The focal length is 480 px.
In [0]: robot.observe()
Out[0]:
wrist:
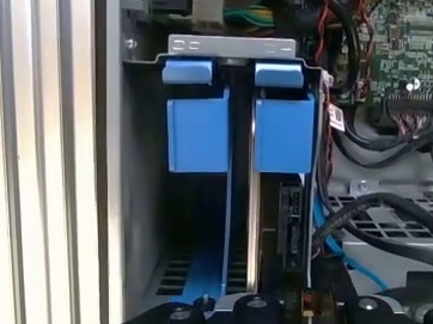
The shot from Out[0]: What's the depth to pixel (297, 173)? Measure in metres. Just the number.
0.174
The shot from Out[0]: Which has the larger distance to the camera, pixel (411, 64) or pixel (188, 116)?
pixel (411, 64)
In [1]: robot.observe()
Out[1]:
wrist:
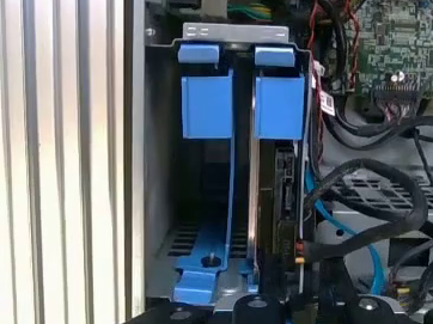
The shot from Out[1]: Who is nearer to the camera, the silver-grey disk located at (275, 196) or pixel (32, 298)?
silver-grey disk located at (275, 196)
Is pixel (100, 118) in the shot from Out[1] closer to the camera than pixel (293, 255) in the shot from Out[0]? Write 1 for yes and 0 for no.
0
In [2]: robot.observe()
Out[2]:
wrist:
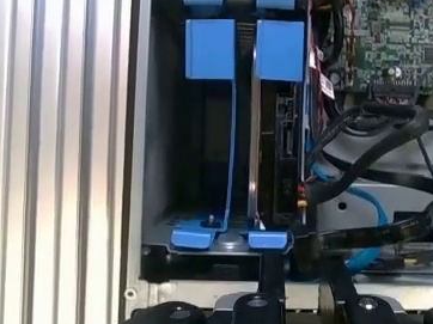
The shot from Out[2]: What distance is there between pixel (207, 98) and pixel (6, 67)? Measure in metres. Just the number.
0.155
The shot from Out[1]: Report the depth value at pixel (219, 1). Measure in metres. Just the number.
0.242
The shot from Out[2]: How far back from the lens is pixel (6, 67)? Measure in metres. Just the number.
0.367
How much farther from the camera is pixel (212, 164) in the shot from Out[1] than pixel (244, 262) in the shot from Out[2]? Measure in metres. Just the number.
0.146
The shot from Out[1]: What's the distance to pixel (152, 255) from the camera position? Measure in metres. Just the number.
0.224
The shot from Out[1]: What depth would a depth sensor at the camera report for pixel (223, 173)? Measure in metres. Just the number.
0.350
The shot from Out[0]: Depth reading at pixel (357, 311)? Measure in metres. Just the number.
0.108
